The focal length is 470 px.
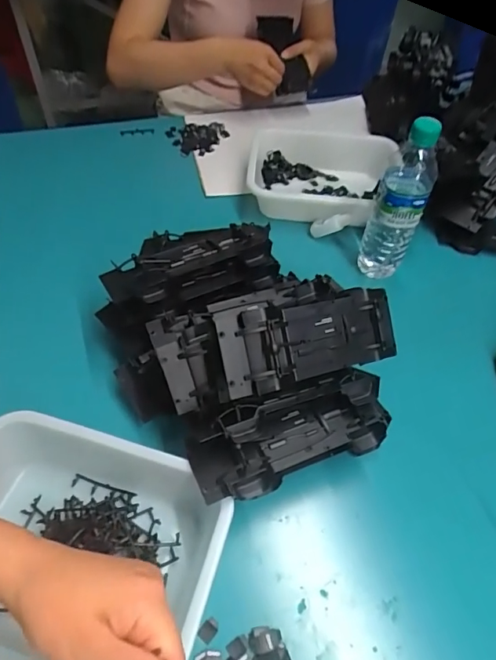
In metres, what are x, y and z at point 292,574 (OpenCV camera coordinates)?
(0.042, 0.234, 0.447)

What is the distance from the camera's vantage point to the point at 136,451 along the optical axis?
0.442 meters

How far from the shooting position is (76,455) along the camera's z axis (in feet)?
1.516

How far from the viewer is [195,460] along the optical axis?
437 mm

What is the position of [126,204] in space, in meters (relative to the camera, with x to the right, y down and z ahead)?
(-0.272, -0.282, 1.051)

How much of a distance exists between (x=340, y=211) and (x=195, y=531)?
497 millimetres

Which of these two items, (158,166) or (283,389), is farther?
(158,166)

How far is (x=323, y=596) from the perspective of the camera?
0.438 meters

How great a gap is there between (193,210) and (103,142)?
231 millimetres

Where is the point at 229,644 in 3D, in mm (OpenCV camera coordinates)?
(-16, 274, 408)

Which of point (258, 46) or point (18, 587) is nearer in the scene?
point (18, 587)

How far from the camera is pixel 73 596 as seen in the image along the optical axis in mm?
256

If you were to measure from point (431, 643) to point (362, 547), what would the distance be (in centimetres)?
9.4

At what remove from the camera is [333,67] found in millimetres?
1034

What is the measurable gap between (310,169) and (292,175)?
3.3 cm

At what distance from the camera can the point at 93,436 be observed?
446 mm

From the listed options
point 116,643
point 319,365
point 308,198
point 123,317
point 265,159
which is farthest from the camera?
point 265,159

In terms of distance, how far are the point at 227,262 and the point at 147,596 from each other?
367 millimetres

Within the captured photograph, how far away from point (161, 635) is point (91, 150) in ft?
2.820

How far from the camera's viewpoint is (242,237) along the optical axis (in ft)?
1.847

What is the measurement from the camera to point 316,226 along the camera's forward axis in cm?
73.1

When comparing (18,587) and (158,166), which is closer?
(18,587)

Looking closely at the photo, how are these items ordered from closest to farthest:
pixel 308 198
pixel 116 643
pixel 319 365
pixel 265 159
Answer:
pixel 116 643, pixel 319 365, pixel 308 198, pixel 265 159
